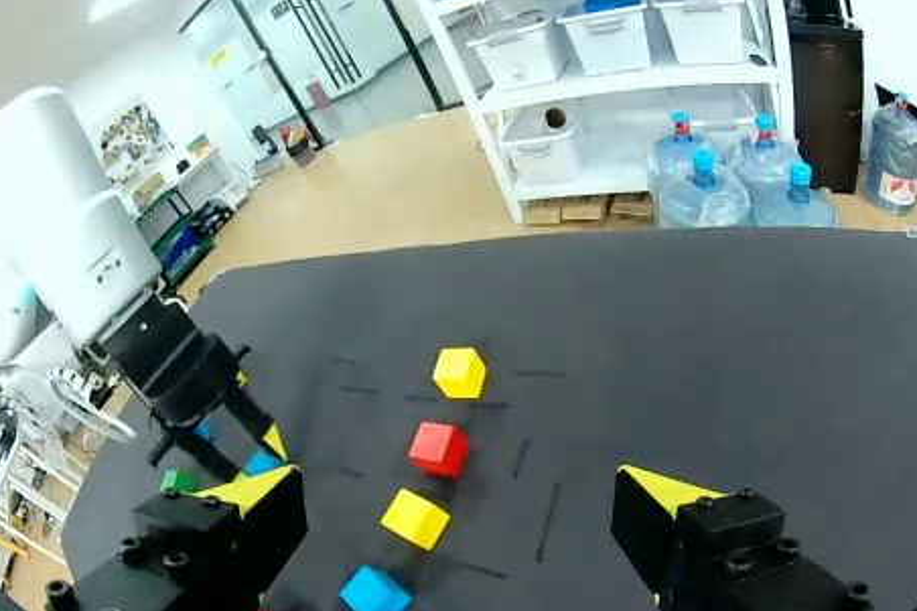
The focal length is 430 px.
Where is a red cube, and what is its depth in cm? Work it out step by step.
Pixel: (441, 447)
Endpoints: (414, 438), (463, 458)
Apparent size = sqrt((463 - 414)**2 + (458 - 438)**2) = 53 px
Physical size ~ 3.9 cm
Distance from the camera = focal length * physical size / apparent size = 430 * 3.9 / 53 = 31.6 cm
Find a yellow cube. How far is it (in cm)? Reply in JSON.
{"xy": [412, 518], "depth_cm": 26.6}
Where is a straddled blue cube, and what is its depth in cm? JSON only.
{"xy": [372, 591], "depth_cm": 23.6}
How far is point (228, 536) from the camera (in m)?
0.064
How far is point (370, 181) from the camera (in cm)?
297.8
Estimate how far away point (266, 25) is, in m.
3.282
